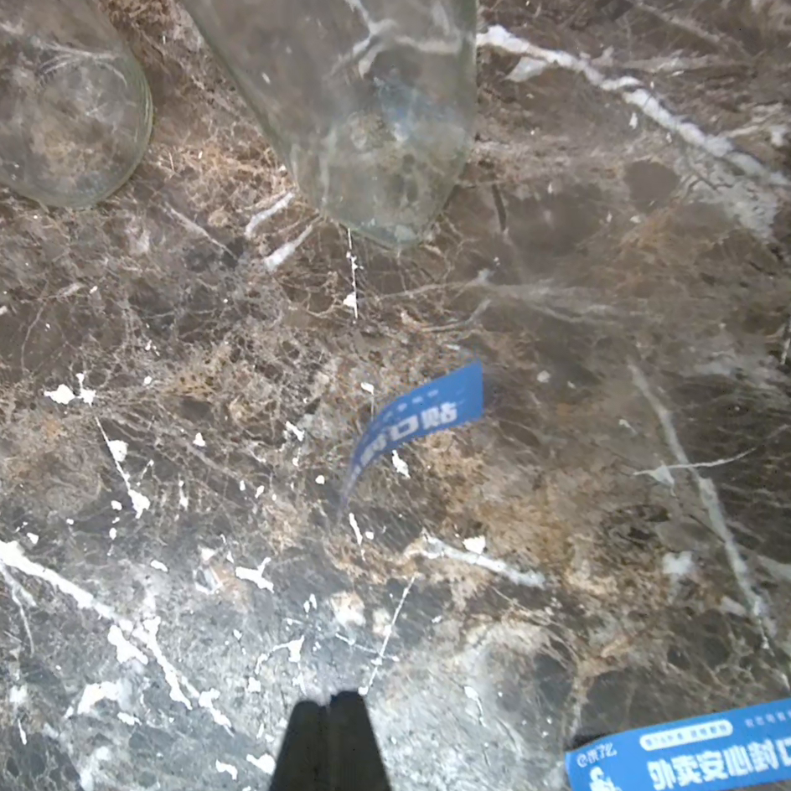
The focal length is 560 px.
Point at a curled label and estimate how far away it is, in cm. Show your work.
Location: (411, 421)
Endpoints: (349, 464), (483, 380)
Size in the image = sqrt((483 - 349)^2 + (464 - 380)^2) = 158 px
Physical size: about 5.5 cm
Distance = focal length * physical size / size in the image = 560 * 5.5 / 158 = 19.5 cm
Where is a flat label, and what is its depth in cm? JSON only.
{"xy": [714, 753], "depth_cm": 17.0}
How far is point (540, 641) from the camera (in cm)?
18.5
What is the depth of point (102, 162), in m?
0.247
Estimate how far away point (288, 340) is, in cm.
21.8
